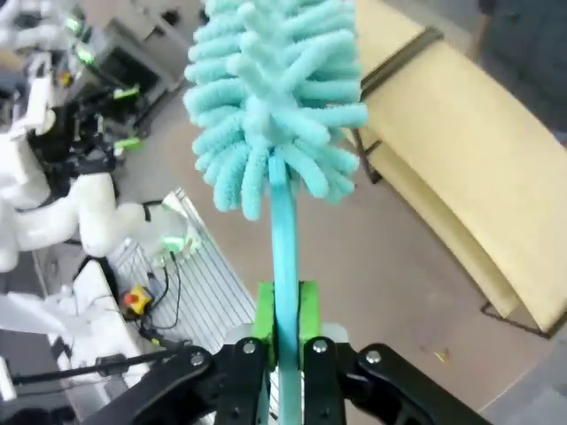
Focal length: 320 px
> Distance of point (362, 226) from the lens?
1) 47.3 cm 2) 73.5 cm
2) 73.5 cm
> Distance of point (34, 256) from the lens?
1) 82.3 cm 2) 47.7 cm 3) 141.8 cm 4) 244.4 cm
4) 244.4 cm
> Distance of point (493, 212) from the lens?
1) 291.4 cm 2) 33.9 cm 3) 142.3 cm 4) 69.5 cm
2) 33.9 cm
